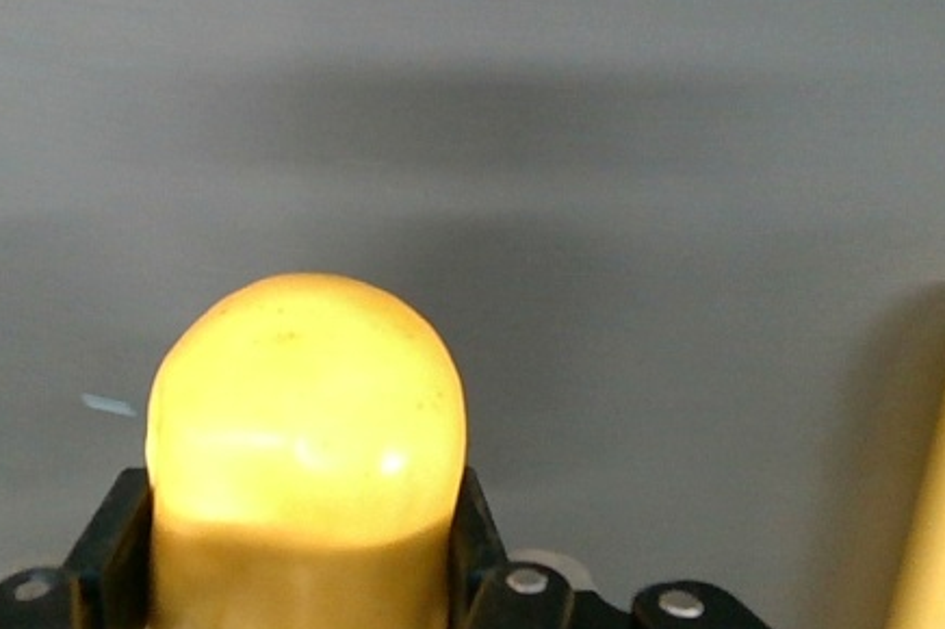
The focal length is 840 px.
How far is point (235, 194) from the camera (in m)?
0.259
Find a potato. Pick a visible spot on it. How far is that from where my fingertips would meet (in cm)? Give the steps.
Where the fingertips would meet: at (300, 546), depth ≈ 16.4 cm
Potato: at (304, 499), depth ≈ 13.2 cm
Ahead = object depth − fingertip depth = 13.2 − 16.4 = -3.2 cm
Right of the fingertips ≈ 0.3 cm
Down from the fingertips ≈ -2.0 cm
Total distance = √(ahead² + right² + down²) = √((-3.2)² + 0.3² + (-2.0)²) = 3.8 cm
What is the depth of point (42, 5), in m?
0.239
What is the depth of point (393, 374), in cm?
14.1
